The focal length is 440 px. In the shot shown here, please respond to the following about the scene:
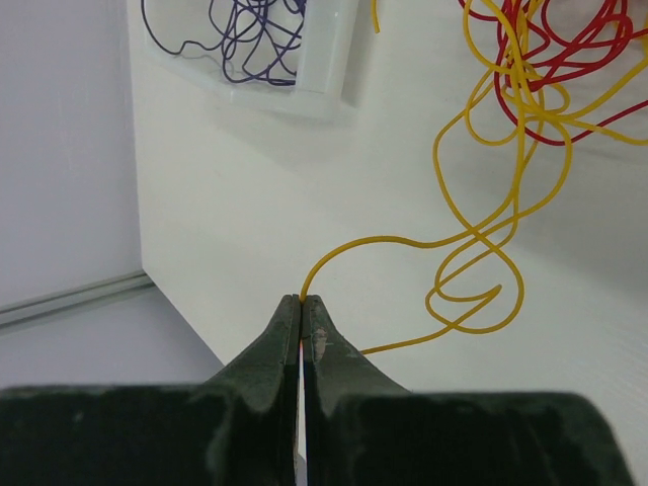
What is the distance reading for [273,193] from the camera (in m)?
0.39

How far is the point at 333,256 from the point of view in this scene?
1.118ft

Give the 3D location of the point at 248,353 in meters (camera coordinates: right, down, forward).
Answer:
(-0.016, 0.024, 0.092)

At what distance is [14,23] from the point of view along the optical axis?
1.618ft

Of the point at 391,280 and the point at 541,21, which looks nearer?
the point at 541,21

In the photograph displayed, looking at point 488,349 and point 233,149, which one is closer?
point 488,349

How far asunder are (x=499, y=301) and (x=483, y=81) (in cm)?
11.9

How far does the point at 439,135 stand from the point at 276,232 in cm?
19.0

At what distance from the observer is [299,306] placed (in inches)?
4.97

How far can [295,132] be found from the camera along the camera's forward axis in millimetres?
347

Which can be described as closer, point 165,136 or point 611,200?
point 611,200

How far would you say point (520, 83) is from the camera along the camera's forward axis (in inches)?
8.01

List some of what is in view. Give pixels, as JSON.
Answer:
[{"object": "yellow strand", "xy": [379, 241]}]

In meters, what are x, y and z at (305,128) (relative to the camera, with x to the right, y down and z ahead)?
(-0.015, -0.089, 0.338)

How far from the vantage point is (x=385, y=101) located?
0.28 meters

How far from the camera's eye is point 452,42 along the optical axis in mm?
234

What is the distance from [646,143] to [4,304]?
74.9 centimetres

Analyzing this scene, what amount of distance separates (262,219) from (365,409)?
1.266 ft
